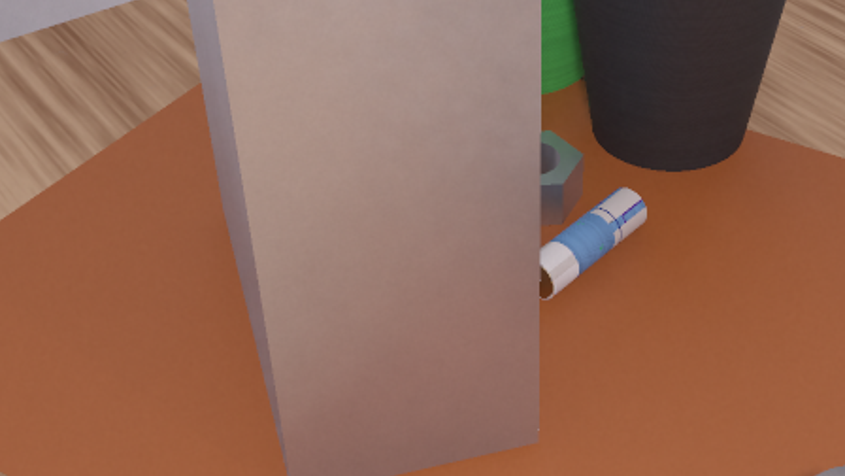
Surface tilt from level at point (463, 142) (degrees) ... 90°
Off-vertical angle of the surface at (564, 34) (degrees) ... 2°
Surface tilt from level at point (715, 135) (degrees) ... 81°
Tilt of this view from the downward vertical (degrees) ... 52°
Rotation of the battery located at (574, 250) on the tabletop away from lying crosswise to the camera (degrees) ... 48°
